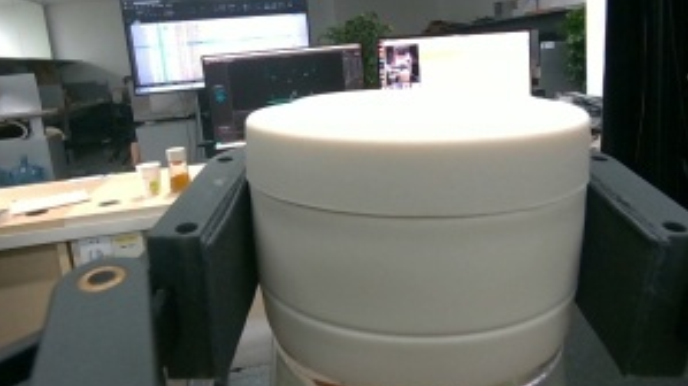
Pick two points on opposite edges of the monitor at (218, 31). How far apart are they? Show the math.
Physical size ≈ 130.2 cm
Edge pixels: (128, 42), (307, 22)
Size in pixels = √((307 - 128)² + (42 - 22)²) = 180 px
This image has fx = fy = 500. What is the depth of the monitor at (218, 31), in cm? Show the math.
Depth = focal length × physical size / size in pixels = 500 × 130.2 / 180 = 361.7 cm
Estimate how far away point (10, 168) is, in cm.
371.9
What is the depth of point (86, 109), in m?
5.10
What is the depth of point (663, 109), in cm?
114.9
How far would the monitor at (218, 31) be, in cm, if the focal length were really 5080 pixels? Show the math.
Depth = focal length × physical size / size in pixels = 5080 × 130.2 / 180 = 3674.5 cm
